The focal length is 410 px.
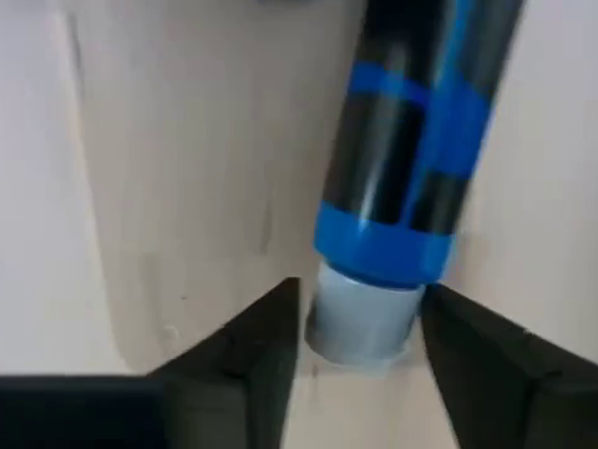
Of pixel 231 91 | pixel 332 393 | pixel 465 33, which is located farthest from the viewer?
pixel 332 393

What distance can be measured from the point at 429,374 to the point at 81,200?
0.392 ft

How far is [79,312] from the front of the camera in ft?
0.403

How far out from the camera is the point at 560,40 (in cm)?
11.1

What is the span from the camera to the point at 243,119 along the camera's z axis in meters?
0.112

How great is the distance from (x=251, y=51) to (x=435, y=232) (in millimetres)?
68

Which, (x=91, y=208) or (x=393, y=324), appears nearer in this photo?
(x=393, y=324)

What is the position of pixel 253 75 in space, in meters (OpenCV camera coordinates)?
(-0.012, -0.040, 0.110)

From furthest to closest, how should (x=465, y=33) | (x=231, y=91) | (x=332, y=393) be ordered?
1. (x=332, y=393)
2. (x=231, y=91)
3. (x=465, y=33)

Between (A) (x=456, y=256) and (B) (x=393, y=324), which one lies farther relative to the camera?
(A) (x=456, y=256)

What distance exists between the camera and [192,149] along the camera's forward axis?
114 millimetres

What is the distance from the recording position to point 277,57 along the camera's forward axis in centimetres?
10.9

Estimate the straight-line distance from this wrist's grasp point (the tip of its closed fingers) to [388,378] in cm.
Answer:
4.1

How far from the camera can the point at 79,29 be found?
0.349ft

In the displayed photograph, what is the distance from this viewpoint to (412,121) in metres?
0.078

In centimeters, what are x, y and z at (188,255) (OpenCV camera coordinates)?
(-3.2, 0.9, 12.0)

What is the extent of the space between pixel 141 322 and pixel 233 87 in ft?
0.243

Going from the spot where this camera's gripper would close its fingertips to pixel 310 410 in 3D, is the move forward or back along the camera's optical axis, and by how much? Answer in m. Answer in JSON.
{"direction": "forward", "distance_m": 0.025}

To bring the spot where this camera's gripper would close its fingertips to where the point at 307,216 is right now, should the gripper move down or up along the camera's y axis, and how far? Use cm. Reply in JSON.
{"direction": "up", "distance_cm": 2.1}

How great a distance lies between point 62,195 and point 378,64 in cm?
9.2

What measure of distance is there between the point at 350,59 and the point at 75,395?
10.1 centimetres

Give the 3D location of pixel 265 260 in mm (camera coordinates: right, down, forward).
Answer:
(-10, 11, 121)

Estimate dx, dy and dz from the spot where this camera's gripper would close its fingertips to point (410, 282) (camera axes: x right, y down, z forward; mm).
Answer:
(7, -6, -21)

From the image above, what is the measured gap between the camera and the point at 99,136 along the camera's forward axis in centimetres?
11.2

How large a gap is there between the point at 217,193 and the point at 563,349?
90 mm

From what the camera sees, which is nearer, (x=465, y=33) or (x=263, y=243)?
(x=465, y=33)

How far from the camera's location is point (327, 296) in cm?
9.3
